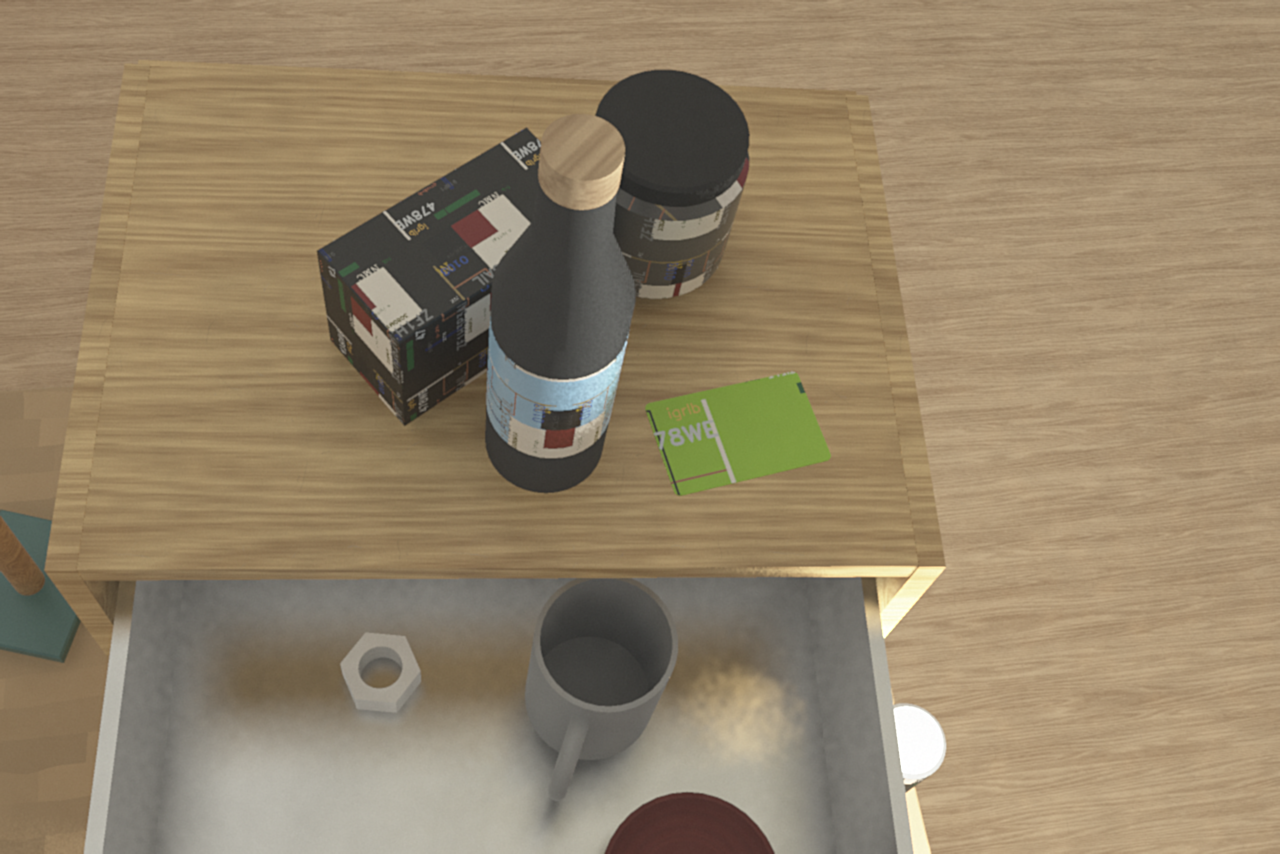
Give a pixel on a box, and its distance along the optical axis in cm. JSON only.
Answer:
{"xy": [429, 278], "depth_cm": 62.5}

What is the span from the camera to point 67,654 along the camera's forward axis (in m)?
1.233

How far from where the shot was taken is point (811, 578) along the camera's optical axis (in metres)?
0.819

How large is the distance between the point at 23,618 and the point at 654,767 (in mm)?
732

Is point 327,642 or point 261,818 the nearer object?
point 261,818

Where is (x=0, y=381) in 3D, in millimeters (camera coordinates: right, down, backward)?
(-1082, -77, -2294)

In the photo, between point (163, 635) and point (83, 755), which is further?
point (83, 755)

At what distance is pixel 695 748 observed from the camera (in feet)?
2.547

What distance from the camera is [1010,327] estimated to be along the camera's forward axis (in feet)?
8.529

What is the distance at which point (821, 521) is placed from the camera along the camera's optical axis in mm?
683

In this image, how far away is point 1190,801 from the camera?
86.95 inches

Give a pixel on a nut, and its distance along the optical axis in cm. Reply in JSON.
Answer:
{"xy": [373, 651], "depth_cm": 76.5}

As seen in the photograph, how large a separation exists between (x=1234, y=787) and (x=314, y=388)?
6.615 feet

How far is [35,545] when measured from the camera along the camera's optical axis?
4.142ft

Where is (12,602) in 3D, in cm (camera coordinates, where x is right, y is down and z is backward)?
(-57.2, 16.0, -123.6)

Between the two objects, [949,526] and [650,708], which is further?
[949,526]

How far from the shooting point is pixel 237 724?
0.751m

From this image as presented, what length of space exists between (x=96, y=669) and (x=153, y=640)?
58.6 centimetres

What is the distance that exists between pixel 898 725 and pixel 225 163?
74.2cm
